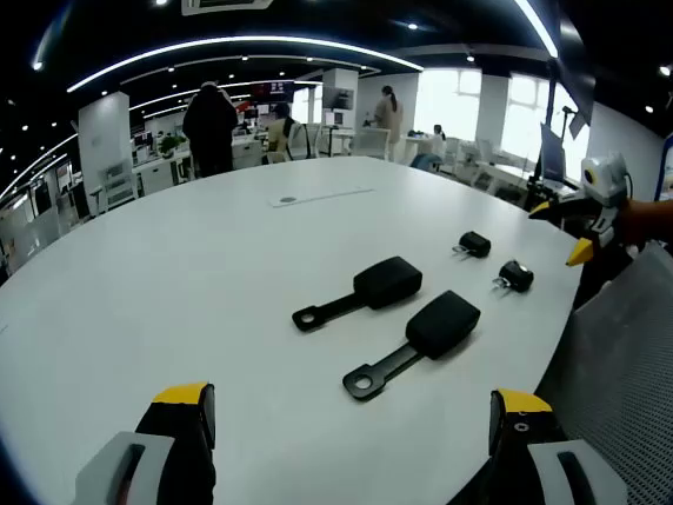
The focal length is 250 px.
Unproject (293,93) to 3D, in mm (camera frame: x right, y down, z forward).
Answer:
(-1130, -4009, 5369)

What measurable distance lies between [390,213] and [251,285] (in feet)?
1.119

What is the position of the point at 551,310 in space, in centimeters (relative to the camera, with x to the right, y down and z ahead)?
(32.4, 8.1, 27.1)

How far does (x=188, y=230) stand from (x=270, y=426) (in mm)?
433

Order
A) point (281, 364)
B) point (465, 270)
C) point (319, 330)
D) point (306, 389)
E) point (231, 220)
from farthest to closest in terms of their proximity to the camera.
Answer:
point (231, 220) → point (465, 270) → point (319, 330) → point (281, 364) → point (306, 389)

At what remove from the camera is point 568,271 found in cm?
36.7

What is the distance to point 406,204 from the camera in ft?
1.955

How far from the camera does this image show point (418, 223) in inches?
19.59

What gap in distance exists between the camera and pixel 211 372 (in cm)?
19.9

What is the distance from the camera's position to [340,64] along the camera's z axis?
4455mm

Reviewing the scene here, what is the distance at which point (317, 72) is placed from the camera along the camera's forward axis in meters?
5.048

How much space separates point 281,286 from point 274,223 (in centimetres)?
19.9

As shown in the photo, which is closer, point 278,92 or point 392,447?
point 392,447

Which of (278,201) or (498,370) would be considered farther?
(278,201)

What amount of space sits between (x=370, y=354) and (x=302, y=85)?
685.9 cm

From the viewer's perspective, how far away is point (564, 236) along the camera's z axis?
537mm

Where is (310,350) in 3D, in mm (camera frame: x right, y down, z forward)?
(-27, 95, 231)

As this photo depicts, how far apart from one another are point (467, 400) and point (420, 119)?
5.199m

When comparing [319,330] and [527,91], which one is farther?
[527,91]

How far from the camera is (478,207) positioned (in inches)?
24.75

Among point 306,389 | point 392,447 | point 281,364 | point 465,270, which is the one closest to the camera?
point 392,447

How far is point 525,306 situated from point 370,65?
229.56 inches

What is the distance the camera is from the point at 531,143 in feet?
8.927
